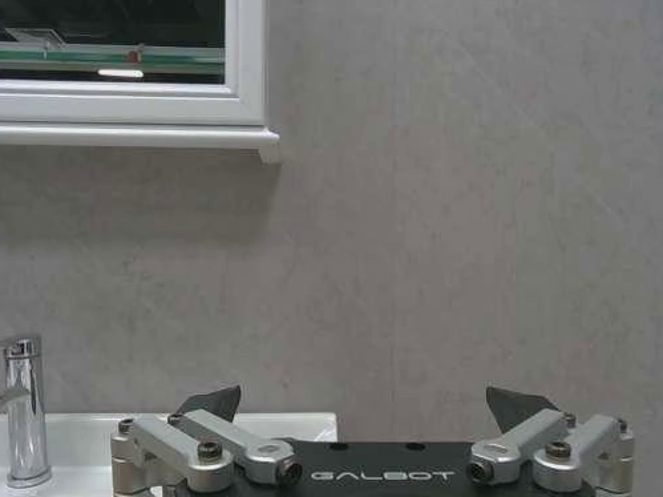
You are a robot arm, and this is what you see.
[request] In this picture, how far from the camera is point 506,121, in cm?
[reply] 77.9 cm
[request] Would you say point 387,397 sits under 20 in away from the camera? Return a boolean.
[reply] false
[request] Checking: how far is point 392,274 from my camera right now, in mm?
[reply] 762 mm
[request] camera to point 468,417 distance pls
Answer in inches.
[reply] 30.0 in
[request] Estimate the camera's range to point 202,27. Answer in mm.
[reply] 680 mm
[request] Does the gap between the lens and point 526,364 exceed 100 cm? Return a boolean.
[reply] false
